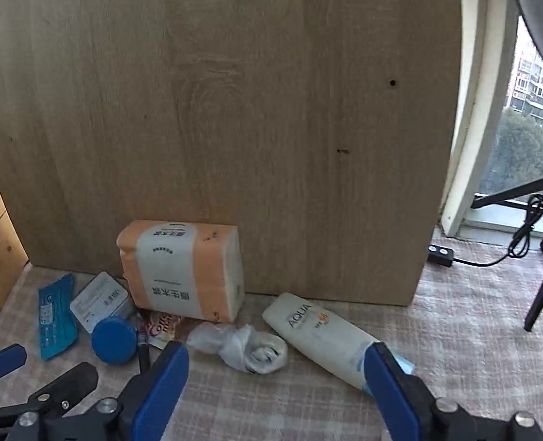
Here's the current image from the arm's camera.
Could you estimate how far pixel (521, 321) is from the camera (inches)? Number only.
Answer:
8.5
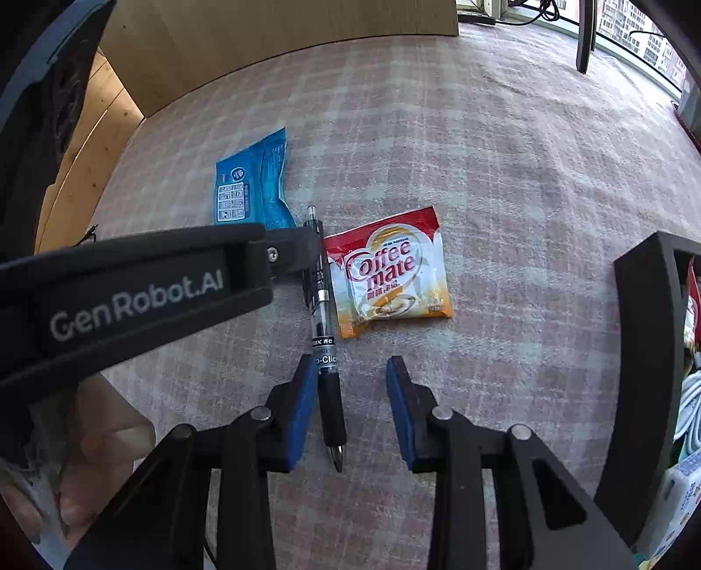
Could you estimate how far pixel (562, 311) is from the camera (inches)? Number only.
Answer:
4.3
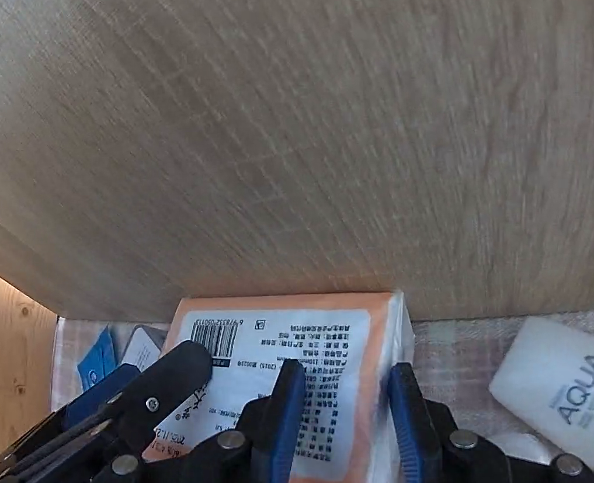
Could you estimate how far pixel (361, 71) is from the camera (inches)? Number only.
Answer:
2.6
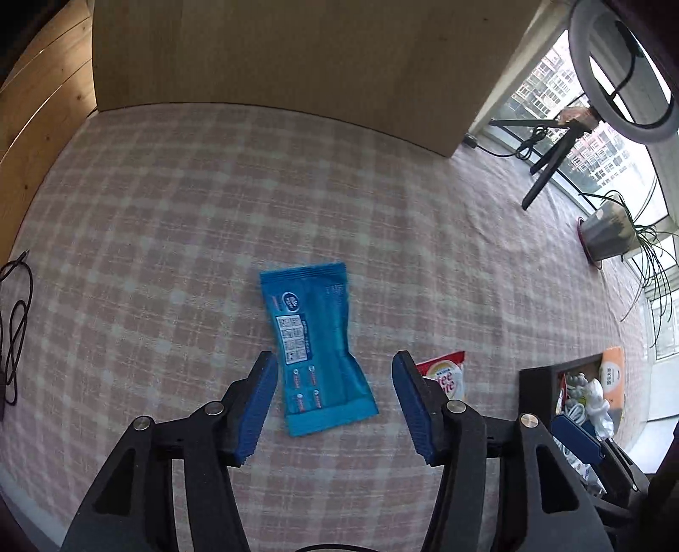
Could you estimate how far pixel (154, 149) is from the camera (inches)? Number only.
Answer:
7.4
